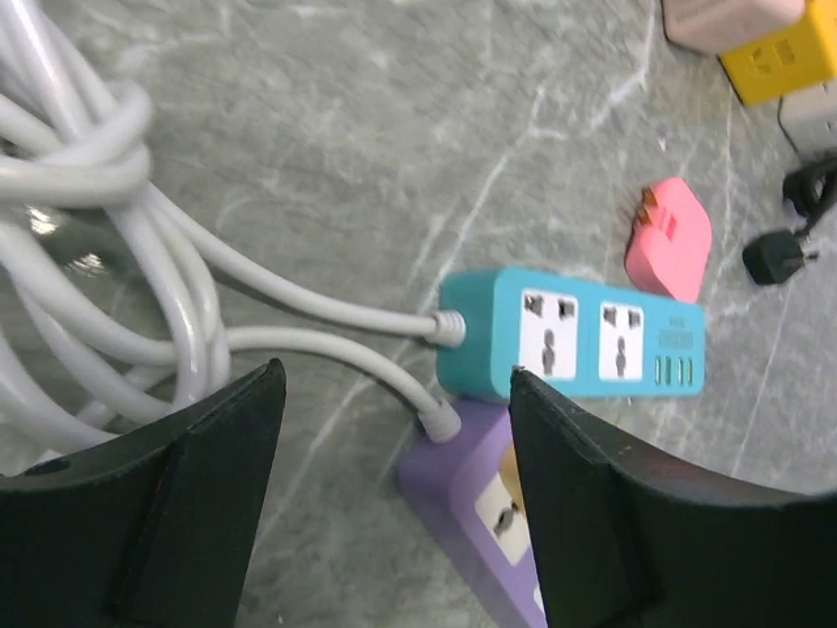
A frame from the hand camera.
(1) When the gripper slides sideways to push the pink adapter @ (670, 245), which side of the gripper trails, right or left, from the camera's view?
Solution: left
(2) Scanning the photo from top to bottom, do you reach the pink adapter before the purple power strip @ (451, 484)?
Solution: yes
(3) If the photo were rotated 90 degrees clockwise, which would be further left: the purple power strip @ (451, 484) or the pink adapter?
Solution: the purple power strip
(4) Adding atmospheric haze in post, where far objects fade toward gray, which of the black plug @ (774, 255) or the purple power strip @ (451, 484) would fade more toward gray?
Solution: the black plug
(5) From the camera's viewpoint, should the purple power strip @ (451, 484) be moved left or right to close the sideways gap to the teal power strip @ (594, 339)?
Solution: right
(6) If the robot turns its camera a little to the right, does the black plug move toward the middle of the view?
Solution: yes
